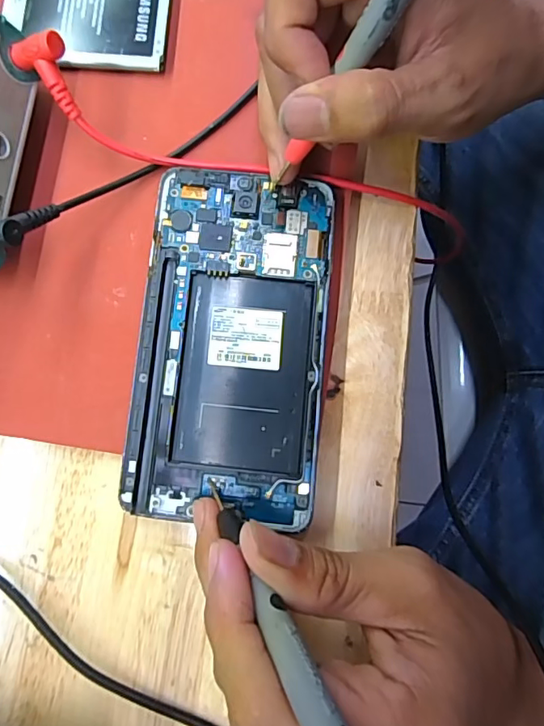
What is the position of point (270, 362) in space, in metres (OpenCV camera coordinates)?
(-0.003, -0.002, 0.218)

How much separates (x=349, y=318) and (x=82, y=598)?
16.4 cm

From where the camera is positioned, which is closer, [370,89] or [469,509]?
[370,89]

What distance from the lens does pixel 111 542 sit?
216mm

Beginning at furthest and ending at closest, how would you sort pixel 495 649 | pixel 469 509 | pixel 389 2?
1. pixel 469 509
2. pixel 495 649
3. pixel 389 2

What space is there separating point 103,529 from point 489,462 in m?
0.320

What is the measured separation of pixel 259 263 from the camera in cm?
21.8

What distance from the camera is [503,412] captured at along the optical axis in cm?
44.3

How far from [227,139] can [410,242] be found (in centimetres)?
9.6

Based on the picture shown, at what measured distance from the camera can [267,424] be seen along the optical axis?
0.216 m

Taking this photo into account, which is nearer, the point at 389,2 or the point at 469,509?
the point at 389,2

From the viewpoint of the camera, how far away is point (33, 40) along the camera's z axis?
0.602ft

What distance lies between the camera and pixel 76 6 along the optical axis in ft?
0.723

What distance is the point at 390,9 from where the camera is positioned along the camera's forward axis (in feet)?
0.515

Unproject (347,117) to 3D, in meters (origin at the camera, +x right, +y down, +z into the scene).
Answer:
(0.024, -0.083, 0.168)

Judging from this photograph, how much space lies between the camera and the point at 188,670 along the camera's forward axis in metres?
0.214

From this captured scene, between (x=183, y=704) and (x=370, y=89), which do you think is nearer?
(x=370, y=89)

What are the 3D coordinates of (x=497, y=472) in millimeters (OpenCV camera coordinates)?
(169, 80, 423)

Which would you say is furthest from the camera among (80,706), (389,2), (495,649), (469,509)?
(469,509)

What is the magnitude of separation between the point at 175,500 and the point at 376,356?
106 millimetres

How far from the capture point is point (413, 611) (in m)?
0.171

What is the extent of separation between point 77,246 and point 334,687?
0.614ft

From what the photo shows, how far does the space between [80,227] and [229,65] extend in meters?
0.105
